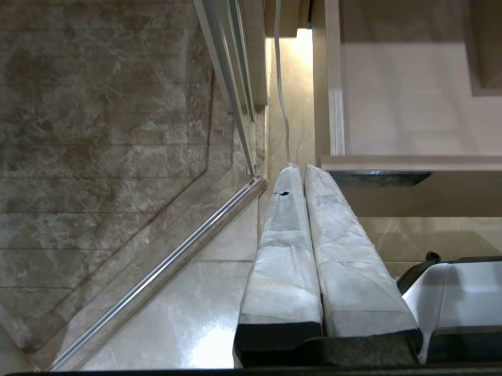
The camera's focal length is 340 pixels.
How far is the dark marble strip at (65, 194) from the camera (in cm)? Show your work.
Actual size: about 6.7 cm
Edges: (65, 178), (65, 212)
Size in the image = 212 - 178 = 34 px
Depth = focal length * actual size / size in the image = 340 * 6.7 / 34 = 67.0 cm
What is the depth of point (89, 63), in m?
0.74
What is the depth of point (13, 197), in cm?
65.4
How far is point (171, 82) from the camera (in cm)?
73.1
